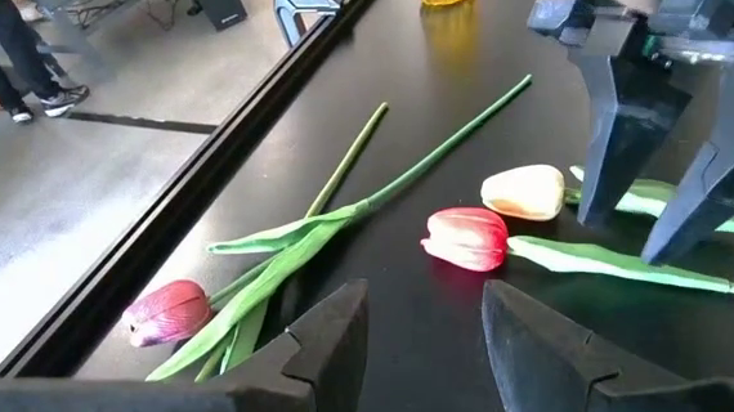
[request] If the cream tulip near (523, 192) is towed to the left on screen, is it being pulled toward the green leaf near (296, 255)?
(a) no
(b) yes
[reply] b
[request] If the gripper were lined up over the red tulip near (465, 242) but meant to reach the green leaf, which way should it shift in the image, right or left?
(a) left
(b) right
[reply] a
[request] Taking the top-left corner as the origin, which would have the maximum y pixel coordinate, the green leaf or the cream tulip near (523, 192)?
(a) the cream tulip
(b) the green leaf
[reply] b
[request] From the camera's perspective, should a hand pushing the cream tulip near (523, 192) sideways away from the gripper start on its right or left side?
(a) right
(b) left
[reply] b
